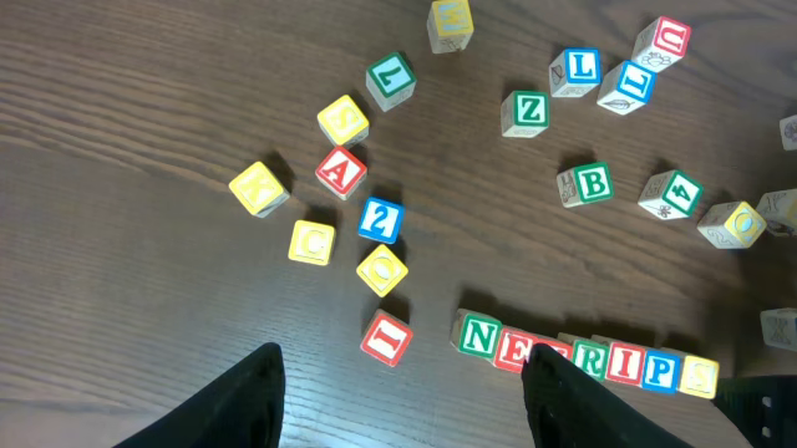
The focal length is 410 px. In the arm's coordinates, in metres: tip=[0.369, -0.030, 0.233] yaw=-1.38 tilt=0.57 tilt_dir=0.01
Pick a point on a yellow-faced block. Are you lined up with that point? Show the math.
Yellow-faced block: at (382, 271)
Going straight down, the gripper lands at: (365, 295)
Gap right in the picture ~ 0.011 m
Gap up in the picture ~ 0.020 m
Picture right, in the arm's axes = (cos(yaw), sin(yaw)) = (cos(-1.38), sin(-1.38)) = (0.190, -0.982)
Picture up, in the arm's axes = (-sin(yaw), cos(yaw)) = (0.982, 0.190)
Move = gap right * picture right + gap up * picture up = 0.011 * (0.190, -0.982) + 0.020 * (0.982, 0.190) = (0.022, -0.007) m
Goal = tip + move = (0.369, -0.030) + (0.022, -0.007) = (0.391, -0.037) m
Length of the move = sqrt(0.022**2 + (-0.007)**2) = 0.023 m
Lined up (within 0.02 m)? 0.023 >= 0.02, so no
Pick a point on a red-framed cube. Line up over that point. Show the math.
Red-framed cube: at (389, 335)
Going straight down, the gripper lands at: (365, 295)
Gap right in the picture ~ 0.017 m
Gap up in the picture ~ -0.028 m
Picture right, in the arm's axes = (cos(yaw), sin(yaw)) = (cos(-1.38), sin(-1.38)) = (0.190, -0.982)
Picture up, in the arm's axes = (-sin(yaw), cos(yaw)) = (0.982, 0.190)
Move = gap right * picture right + gap up * picture up = 0.017 * (0.190, -0.982) + (-0.028) * (0.982, 0.190) = (-0.024, -0.022) m
Goal = tip + move = (0.369, -0.030) + (-0.024, -0.022) = (0.345, -0.052) m
Length of the move = sqrt((-0.024)**2 + (-0.022)**2) = 0.033 m
Lined up before the move (within 0.02 m)? 0.033 >= 0.02, so no
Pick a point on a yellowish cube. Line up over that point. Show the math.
Yellowish cube: at (341, 118)
Going straight down, the gripper lands at: (365, 295)
Gap right in the picture ~ -0.022 m
Gap up in the picture ~ 0.137 m
Picture right, in the arm's axes = (cos(yaw), sin(yaw)) = (cos(-1.38), sin(-1.38)) = (0.190, -0.982)
Picture up, in the arm's axes = (-sin(yaw), cos(yaw)) = (0.982, 0.190)
Move = gap right * picture right + gap up * picture up = -0.022 * (0.190, -0.982) + 0.137 * (0.982, 0.190) = (0.130, 0.048) m
Goal = tip + move = (0.369, -0.030) + (0.130, 0.048) = (0.499, 0.018) m
Length of the move = sqrt(0.130**2 + 0.048**2) = 0.139 m
Lined up before the move (within 0.02 m)? 0.139 >= 0.02, so no
